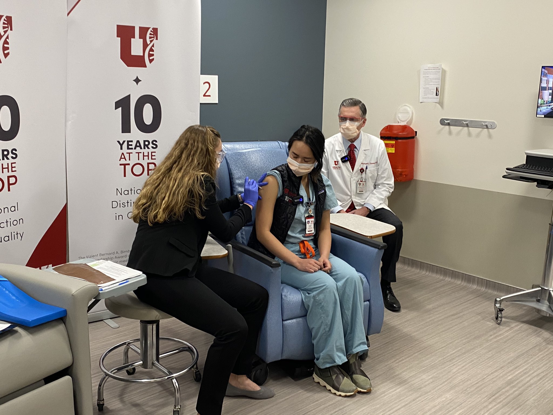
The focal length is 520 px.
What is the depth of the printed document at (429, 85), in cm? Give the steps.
Endpoints: (431, 64), (430, 102)
True span ≈ 27.3 cm
Apparent span = √((431 − 430)² + (102 − 64)²) = 38 px
Depth = focal length × true span ÷ apparent span = 520 × 27.3 ÷ 38 = 373.6 cm
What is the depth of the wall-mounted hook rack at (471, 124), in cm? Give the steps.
Endpoints: (439, 121), (496, 125)
True span ≈ 39.5 cm
Apparent span = √((496 − 439)² + (125 − 121)²) = 57 px
Depth = focal length × true span ÷ apparent span = 520 × 39.5 ÷ 57 = 360.4 cm
